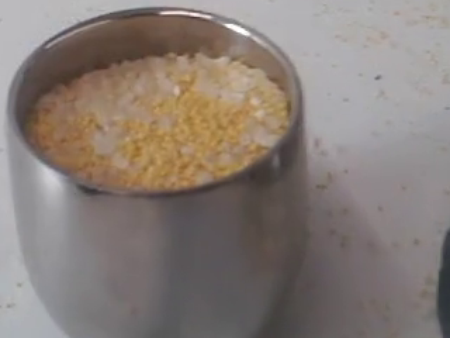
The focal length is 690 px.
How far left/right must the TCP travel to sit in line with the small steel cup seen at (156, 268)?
left: 10 millimetres
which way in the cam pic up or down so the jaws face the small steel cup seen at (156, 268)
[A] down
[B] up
A
